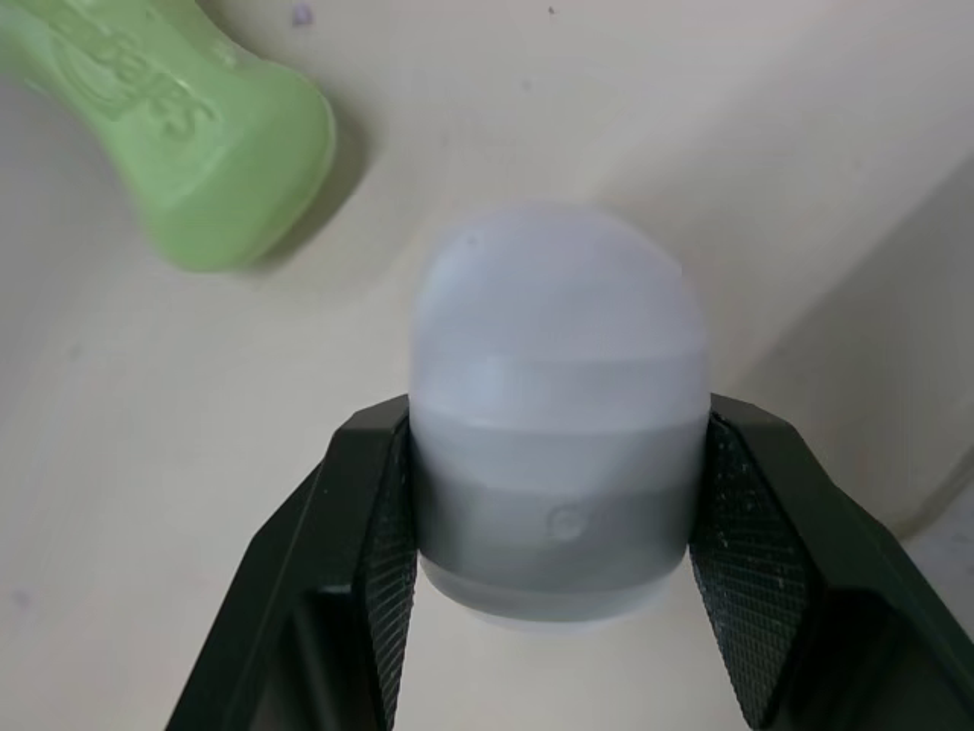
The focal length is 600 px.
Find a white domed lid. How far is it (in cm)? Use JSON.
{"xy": [554, 367], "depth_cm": 7.3}
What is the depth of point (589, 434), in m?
0.072
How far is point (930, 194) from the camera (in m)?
0.096
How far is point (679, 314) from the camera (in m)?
0.083
